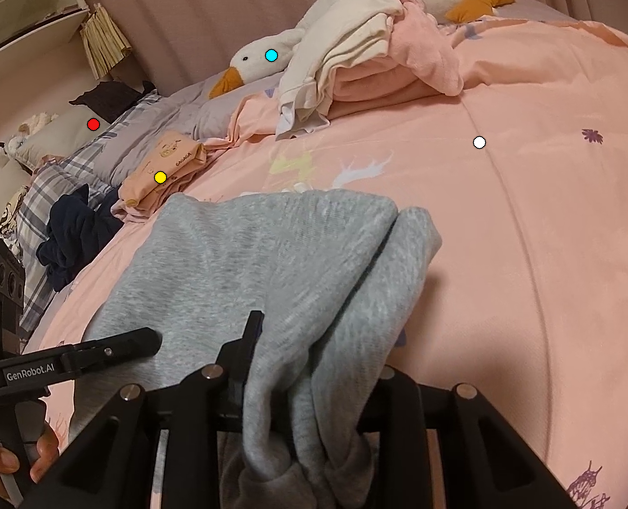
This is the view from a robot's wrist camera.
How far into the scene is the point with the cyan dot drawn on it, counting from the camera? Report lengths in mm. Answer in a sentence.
Along the camera's viewing axis, the point with the cyan dot drawn on it is 624 mm out.
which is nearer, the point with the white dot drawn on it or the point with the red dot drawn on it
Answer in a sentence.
Between the point with the white dot drawn on it and the point with the red dot drawn on it, the one that comes first in depth is the point with the white dot drawn on it.
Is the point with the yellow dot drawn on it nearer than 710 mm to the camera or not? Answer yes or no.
yes
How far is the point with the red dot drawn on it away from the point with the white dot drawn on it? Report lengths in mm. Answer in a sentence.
A string stretched from the point with the red dot drawn on it to the point with the white dot drawn on it would measure 1368 mm.
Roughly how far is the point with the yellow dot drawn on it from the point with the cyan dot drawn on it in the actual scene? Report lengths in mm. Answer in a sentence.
The 3D distance between the point with the yellow dot drawn on it and the point with the cyan dot drawn on it comes to 505 mm.
